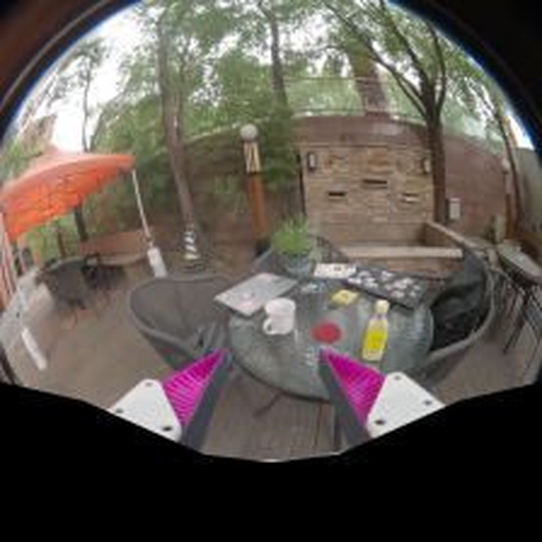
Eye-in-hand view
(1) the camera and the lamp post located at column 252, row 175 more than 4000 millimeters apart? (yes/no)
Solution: no
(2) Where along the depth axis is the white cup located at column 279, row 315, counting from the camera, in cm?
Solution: 60.6 centimeters
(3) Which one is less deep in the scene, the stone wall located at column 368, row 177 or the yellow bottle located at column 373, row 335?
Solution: the yellow bottle
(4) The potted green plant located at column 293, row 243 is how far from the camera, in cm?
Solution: 96.5 centimeters
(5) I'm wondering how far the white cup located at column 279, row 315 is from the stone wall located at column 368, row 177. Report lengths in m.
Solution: 3.394 meters
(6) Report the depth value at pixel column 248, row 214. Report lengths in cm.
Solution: 303.0 centimeters
